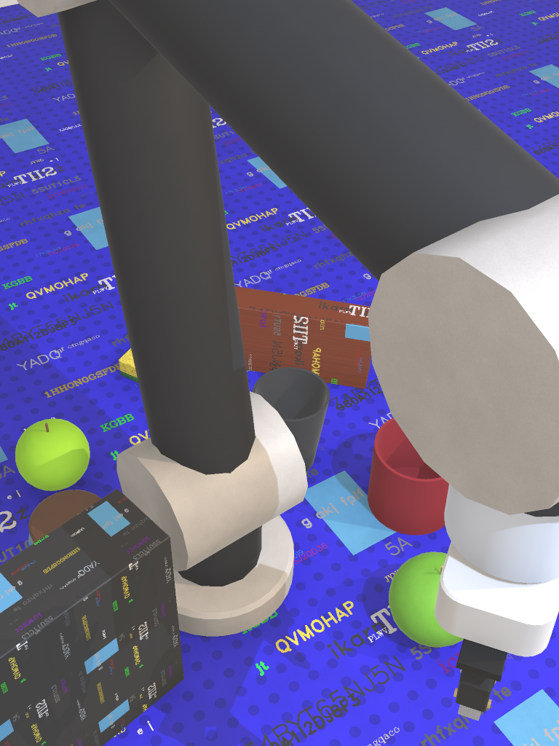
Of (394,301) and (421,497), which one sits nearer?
(394,301)

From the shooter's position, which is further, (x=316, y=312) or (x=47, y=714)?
(x=316, y=312)

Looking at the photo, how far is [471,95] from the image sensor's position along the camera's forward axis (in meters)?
1.584

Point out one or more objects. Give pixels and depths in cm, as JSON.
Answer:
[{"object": "box", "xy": [305, 335], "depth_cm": 103.2}]

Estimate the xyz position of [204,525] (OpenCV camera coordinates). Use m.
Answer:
(-0.058, 0.118, 0.736)

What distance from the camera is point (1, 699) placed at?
623 mm

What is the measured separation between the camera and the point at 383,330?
0.392 m

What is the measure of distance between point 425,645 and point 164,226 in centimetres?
42.7

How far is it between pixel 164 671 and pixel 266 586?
11.6 centimetres

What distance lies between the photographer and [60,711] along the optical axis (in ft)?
2.251

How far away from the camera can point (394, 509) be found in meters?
0.903

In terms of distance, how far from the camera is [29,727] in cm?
66.7

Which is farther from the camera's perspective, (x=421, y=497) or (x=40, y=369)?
(x=40, y=369)

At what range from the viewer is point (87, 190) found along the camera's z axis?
1353 millimetres

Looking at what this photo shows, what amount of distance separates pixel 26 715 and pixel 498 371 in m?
0.467

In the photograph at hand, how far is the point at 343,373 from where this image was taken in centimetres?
105.7

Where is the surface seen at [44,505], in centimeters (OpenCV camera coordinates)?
(-19.8, 11.1, 79.8)

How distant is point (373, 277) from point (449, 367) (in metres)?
0.861
